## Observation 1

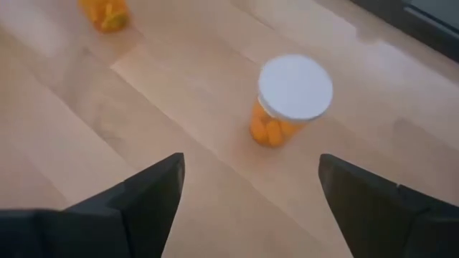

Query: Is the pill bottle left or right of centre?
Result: left
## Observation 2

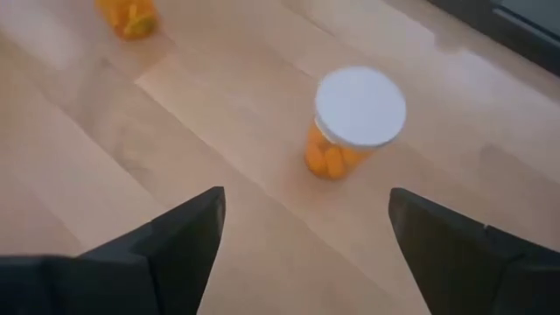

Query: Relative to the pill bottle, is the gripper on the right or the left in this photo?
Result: right
